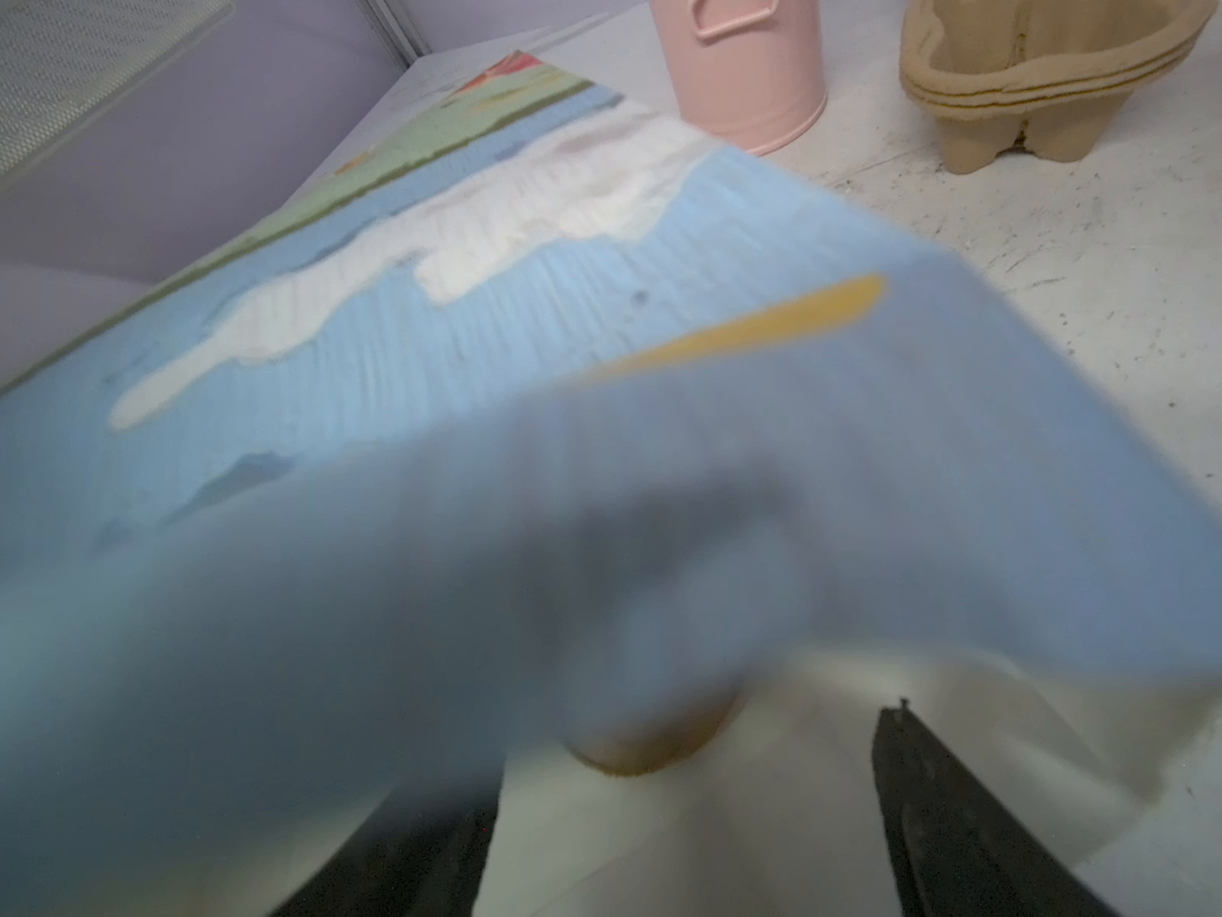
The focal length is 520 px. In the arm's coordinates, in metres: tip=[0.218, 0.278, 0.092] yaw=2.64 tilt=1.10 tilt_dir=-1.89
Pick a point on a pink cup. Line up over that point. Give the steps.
Pink cup: pixel (744, 49)
Going straight down, the gripper lands at: (764, 771)
Gap right in the picture ≈ 0.032 m (measured parallel to the ground, though from here the point appears left of the landing spot)
Gap up in the picture ≈ 0.296 m
Picture right, in the arm's axes = (cos(yaw), sin(yaw)) = (cos(2.64), sin(2.64)) = (-0.877, 0.481)
Picture up, in the arm's axes = (-sin(yaw), cos(yaw)) = (-0.481, -0.877)
Move = gap right × picture right + gap up × picture up = 0.032 × (-0.877, 0.481) + 0.296 × (-0.481, -0.877) = (-0.170, -0.244) m
Target = tip + move = (0.218, 0.278) + (-0.170, -0.244) = (0.048, 0.034) m
Length of the move = √((-0.170)² + (-0.244)²) = 0.297 m
Lined up to begin with (within 0.02 m)? 0.297 ≥ 0.02, so no
